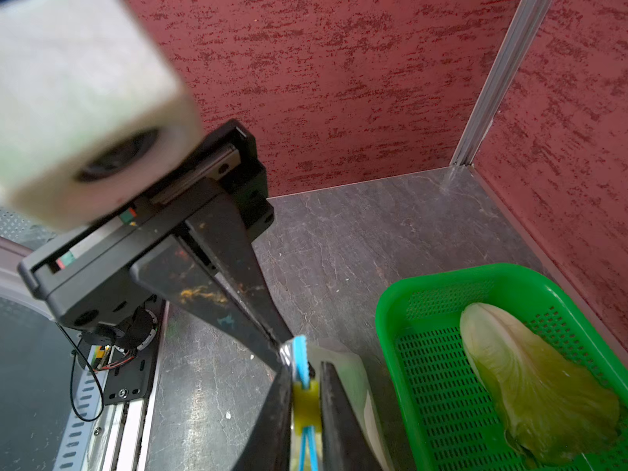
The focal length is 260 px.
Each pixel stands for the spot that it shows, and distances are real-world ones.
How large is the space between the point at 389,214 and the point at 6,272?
61.5 centimetres

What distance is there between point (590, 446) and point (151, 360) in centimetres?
56.4

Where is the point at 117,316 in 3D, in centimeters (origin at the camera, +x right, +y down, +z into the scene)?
(-8.7, 3.3, 11.3)

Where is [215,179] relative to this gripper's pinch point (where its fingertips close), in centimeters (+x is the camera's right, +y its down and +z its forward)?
(-4.3, -7.4, 2.6)

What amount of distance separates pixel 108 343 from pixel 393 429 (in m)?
0.418

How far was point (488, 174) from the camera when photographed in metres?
0.663

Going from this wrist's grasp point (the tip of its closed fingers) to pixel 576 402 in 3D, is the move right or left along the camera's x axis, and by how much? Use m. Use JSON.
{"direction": "right", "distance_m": 0.291}

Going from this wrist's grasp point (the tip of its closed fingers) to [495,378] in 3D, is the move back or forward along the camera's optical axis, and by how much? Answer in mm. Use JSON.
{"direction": "forward", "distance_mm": 251}

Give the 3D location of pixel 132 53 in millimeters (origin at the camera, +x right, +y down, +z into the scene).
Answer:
(-27, -25, 37)

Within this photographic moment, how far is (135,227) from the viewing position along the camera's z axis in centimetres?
9.7

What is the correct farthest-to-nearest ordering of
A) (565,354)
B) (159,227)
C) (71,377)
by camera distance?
(71,377)
(565,354)
(159,227)

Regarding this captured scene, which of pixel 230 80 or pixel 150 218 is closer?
pixel 150 218

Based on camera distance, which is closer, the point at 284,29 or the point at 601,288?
the point at 284,29

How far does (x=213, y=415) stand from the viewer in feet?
1.281

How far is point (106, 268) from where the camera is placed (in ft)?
0.301

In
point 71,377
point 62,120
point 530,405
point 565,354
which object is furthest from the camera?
point 71,377

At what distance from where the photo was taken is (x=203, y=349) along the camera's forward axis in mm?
444

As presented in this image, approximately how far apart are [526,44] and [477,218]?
31.3 cm

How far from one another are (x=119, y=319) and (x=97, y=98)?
11.2 centimetres

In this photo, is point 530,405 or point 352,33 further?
point 352,33

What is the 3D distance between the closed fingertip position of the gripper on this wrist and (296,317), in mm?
386

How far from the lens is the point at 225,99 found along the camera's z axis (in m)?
0.494

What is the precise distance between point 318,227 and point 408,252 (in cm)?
19.1

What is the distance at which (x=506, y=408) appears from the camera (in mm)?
325

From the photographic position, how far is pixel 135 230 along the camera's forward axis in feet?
0.318

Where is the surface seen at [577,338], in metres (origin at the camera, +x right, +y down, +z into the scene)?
(0.340, 0.124, 0.361)

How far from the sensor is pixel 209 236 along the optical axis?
0.102 m
